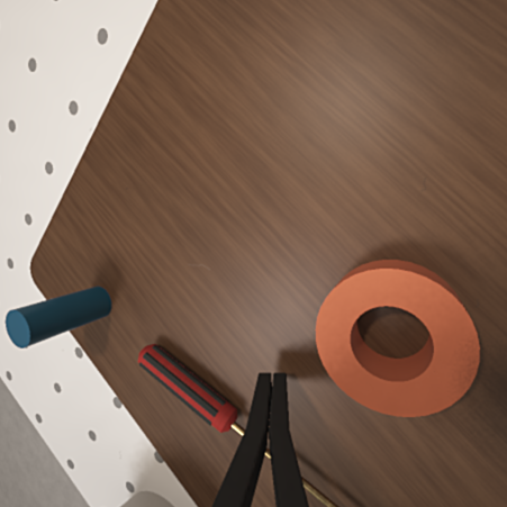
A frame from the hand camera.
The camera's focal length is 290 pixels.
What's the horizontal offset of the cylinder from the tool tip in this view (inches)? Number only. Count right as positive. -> -5.0
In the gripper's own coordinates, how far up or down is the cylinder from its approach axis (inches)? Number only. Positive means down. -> -0.8
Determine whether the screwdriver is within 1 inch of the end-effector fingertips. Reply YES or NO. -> NO
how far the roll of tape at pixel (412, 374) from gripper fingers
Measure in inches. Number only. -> 2.7
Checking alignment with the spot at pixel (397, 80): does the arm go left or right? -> right
